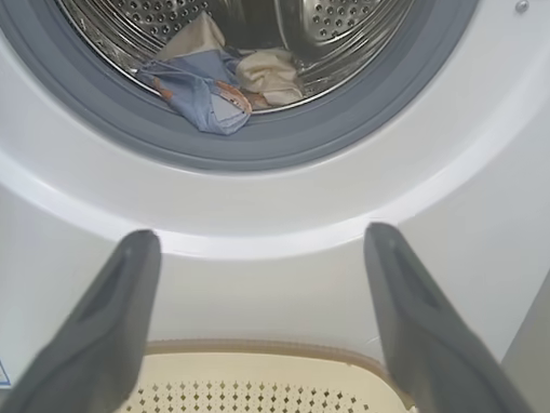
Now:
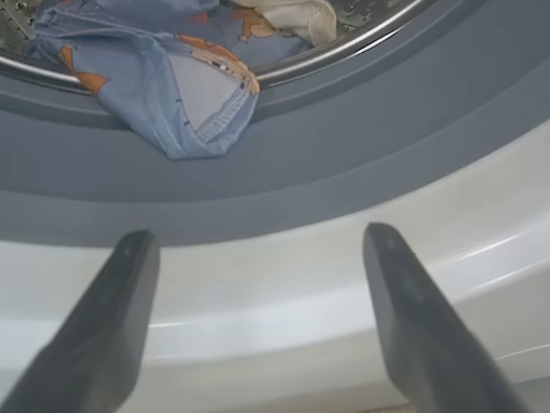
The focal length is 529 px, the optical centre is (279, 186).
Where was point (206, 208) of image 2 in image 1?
[214, 148]
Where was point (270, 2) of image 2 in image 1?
[268, 89]
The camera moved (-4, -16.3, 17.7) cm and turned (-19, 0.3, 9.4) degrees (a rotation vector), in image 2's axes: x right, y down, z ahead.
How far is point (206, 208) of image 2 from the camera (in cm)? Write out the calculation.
Same point in image 1: (214, 148)
Lens distortion: small
With the camera's turn undone = (214, 148) rotated by (19, -0.3, -9.4) degrees = (185, -26)
Disparity in y = -26 − 208 = -234 px
Pixels from centre = -26 − 186 = -212 px
Depth = (focal length × move down − pixels from centre × move ahead) / disparity = (529 × (-16.3) − (-212) × 17.7) / (-234) = (-8622.7 − (-3752.4)) / (-234) = -4870.3 / (-234) = 20.8 cm
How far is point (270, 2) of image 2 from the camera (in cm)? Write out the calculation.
Same point in image 1: (268, 89)
Lens distortion: small
With the camera's turn undone = (268, 89) rotated by (19, -0.3, -9.4) degrees = (230, -107)
Disparity in y = -107 − 2 = -109 px
Pixels from centre = -107 − 186 = -293 px
Depth = (focal length × move down − pixels from centre × move ahead) / disparity = (529 × (-16.3) − (-293) × 17.7) / (-109) = (-8622.7 − (-5186.1)) / (-109) = -3436.6 / (-109) = 31.5 cm
